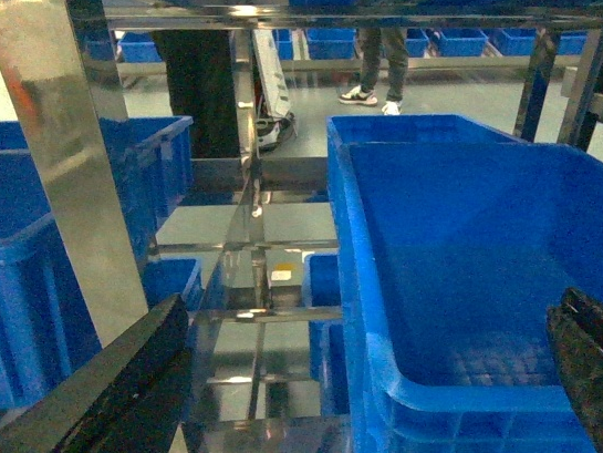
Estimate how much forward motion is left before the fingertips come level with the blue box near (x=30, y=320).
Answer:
roughly 19.5 centimetres
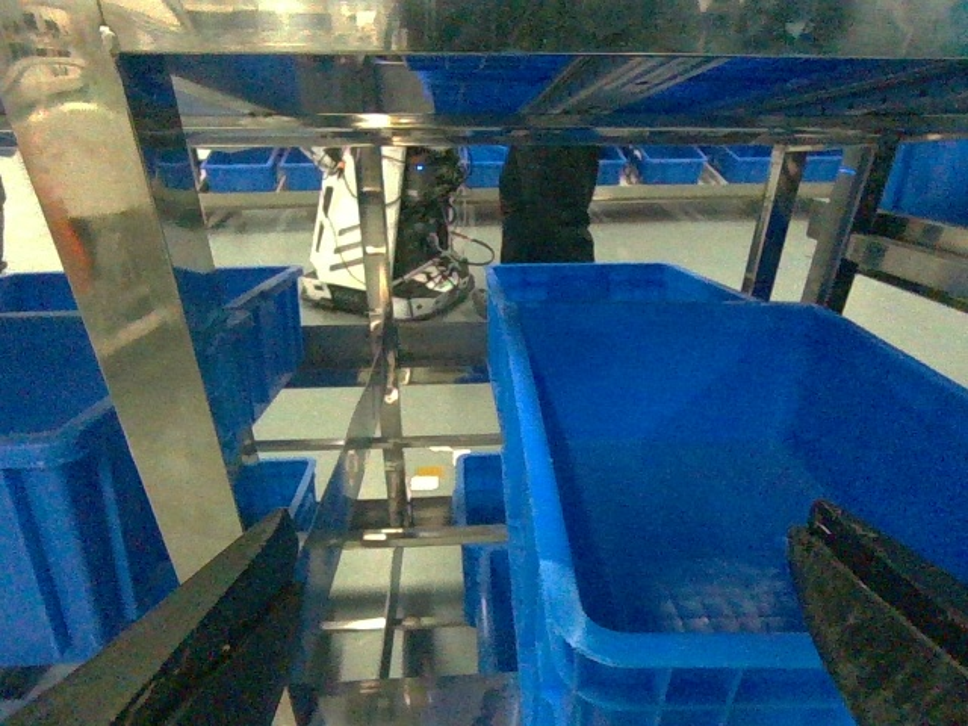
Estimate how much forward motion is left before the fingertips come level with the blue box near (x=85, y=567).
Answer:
roughly 19.3 centimetres
